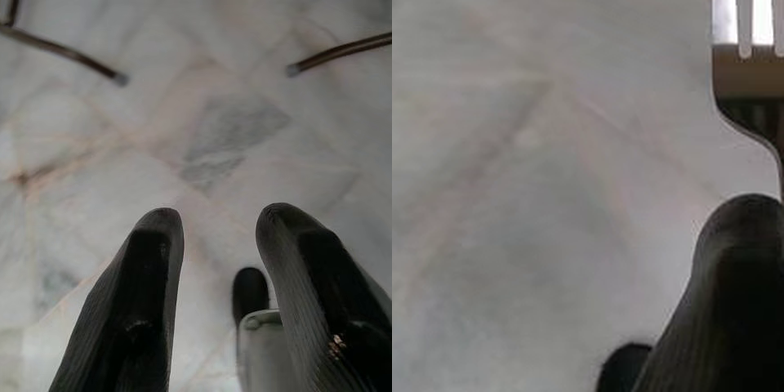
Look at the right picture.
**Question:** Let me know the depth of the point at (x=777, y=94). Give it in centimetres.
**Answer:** 11.4 centimetres.

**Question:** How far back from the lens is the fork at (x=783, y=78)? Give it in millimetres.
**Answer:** 115 millimetres.

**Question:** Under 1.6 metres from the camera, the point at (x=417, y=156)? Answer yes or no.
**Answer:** Yes.

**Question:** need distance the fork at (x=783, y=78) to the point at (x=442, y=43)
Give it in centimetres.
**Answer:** 63.3 centimetres.

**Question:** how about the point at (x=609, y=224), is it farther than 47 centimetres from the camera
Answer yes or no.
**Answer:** Yes.

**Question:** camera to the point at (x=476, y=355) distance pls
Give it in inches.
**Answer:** 26.1 inches.

